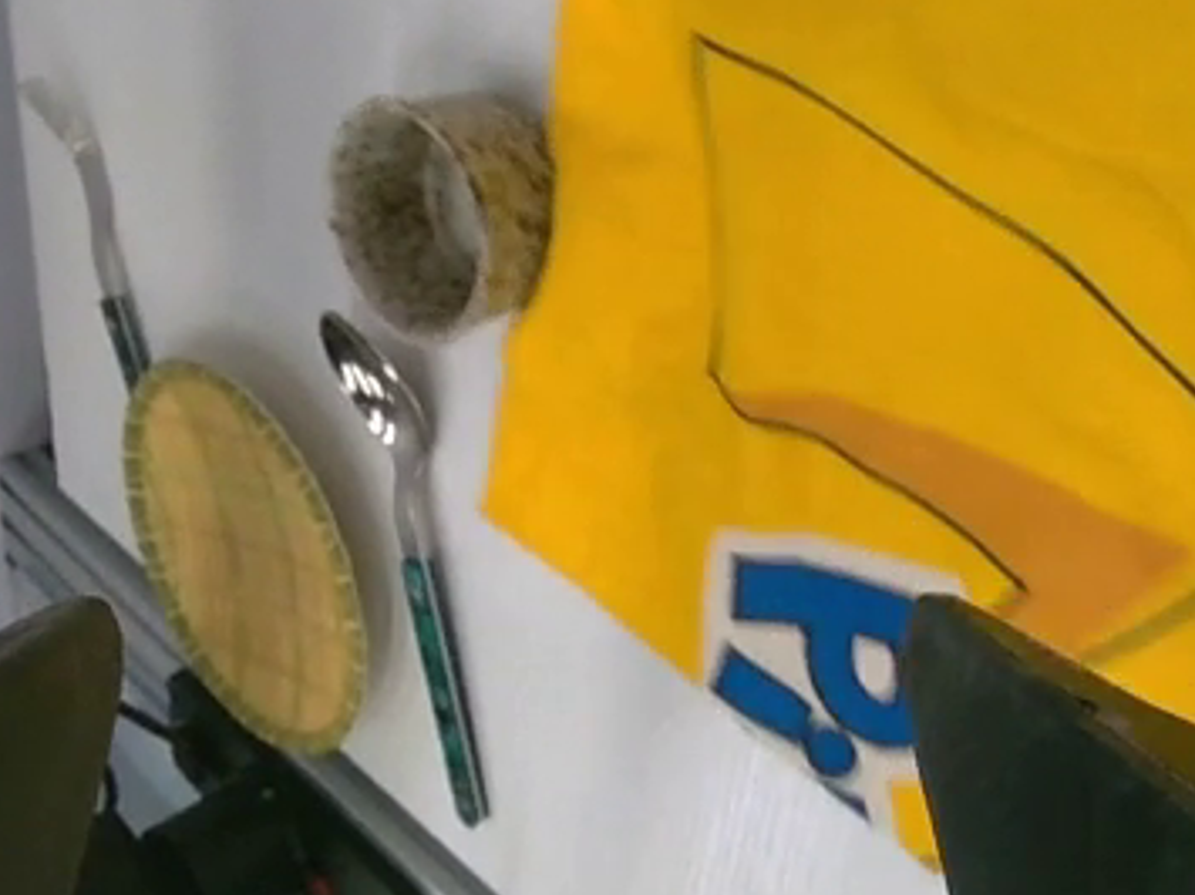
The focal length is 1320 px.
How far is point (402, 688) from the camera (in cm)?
53.7
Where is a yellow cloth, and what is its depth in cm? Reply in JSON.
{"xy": [1092, 38], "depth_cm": 25.8}
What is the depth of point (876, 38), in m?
0.292
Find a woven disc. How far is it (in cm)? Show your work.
Position in the image: (240, 536)
Endpoints: (163, 364), (328, 748)
Size in the image = √((328 − 163)² + (748 − 364)²) = 418 px
Actual size ≈ 17.6 cm
Depth = focal length × actual size / size in the image = 1320 × 17.6 / 418 = 55.6 cm
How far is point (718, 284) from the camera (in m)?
0.347
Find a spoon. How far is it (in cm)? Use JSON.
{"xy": [388, 408], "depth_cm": 46.1}
